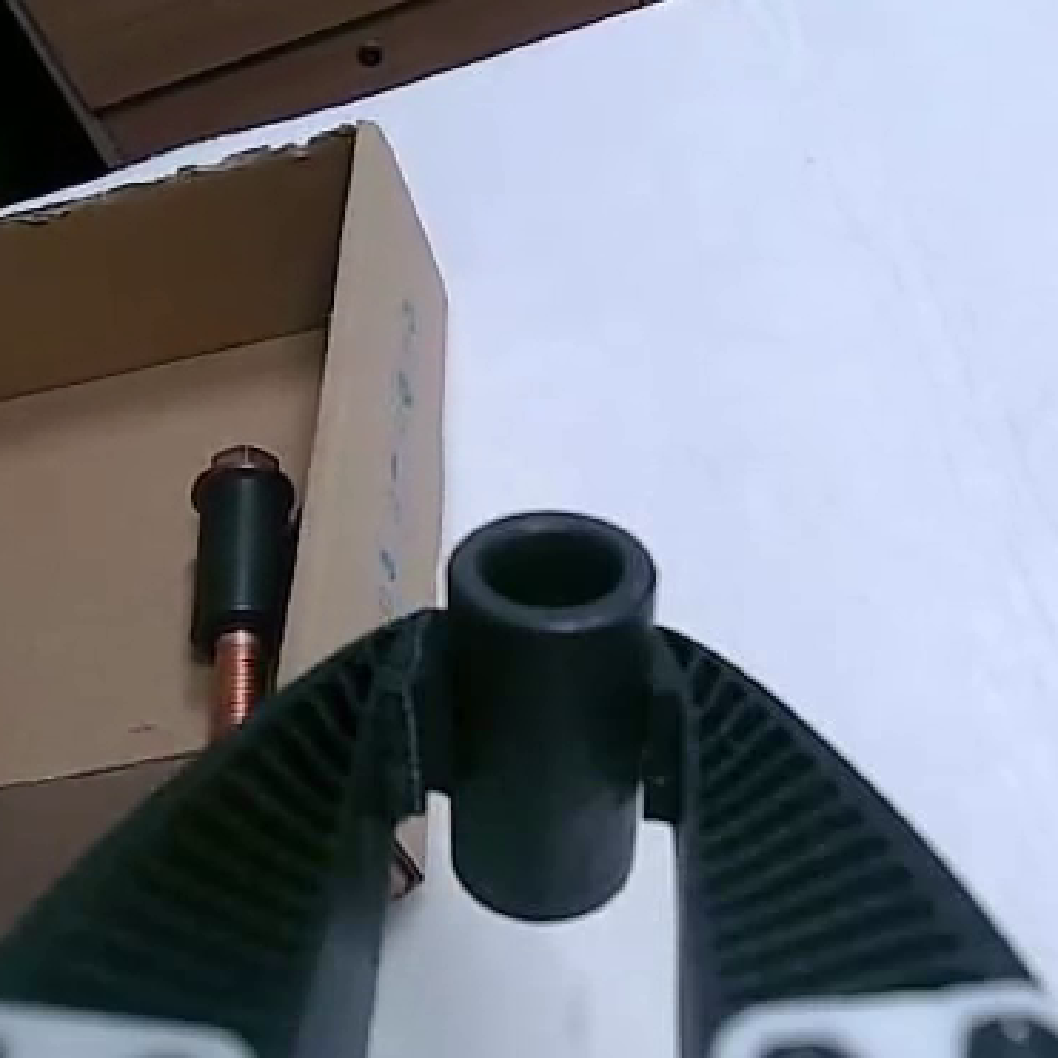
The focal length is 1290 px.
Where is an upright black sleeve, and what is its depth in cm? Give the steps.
Pixel: (554, 708)
Opposite edges: (428, 699), (654, 733)
Span in pixels = √((654 - 428)² + (733 - 699)²) = 229 px
Real span ≈ 2.2 cm
Distance = focal length · real span / span in pixels = 1290 · 2.2 / 229 = 12.4 cm
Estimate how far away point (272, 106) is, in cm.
95.3
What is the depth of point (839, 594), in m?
0.221
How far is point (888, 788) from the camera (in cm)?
19.8
